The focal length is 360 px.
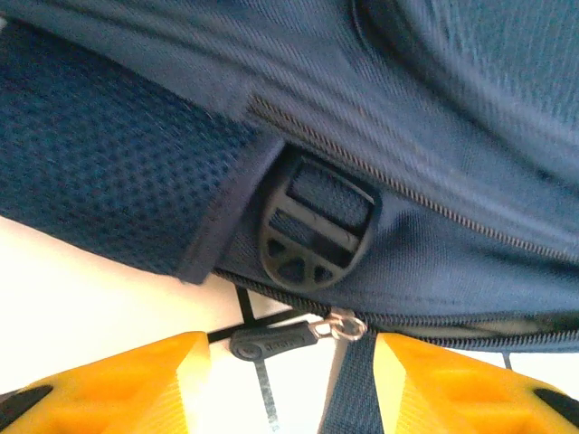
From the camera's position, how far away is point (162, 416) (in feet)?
0.208

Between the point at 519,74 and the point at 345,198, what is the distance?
50 mm

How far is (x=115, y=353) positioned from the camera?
0.381 ft

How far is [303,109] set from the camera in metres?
0.083

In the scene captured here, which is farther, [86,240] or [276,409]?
[276,409]

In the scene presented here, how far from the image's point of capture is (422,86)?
84 millimetres

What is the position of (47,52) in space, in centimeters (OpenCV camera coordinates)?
(-6.1, -4.2, 9.0)

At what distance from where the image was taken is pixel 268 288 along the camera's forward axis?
108 millimetres

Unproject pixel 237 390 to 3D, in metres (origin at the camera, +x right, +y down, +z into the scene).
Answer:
(-0.017, 0.059, 0.123)

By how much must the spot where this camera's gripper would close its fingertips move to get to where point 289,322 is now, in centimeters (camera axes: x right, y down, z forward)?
(-0.1, 0.3, 3.5)

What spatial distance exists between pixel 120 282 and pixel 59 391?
0.057 meters

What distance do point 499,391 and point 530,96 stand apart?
0.202 ft

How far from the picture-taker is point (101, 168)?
0.089 m

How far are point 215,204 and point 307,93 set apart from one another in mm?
36

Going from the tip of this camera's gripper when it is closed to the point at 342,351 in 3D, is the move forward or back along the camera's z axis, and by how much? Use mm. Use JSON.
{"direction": "forward", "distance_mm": 38}

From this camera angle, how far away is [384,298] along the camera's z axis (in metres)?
0.107

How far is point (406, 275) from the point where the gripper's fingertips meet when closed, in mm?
40

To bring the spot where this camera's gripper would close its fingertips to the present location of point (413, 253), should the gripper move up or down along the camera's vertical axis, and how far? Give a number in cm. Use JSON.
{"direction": "up", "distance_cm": 2.4}

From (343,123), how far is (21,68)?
0.081m

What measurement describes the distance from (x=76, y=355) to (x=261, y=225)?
75mm

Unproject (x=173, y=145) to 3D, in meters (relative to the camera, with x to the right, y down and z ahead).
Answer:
(-0.030, -0.019, 0.092)

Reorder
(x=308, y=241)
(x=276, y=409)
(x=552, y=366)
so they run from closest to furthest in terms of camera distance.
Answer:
(x=308, y=241), (x=276, y=409), (x=552, y=366)

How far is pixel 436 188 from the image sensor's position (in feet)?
0.291

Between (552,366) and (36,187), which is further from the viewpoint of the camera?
(552,366)

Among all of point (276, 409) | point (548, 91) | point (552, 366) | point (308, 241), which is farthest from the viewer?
point (552, 366)

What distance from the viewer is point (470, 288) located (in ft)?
0.354
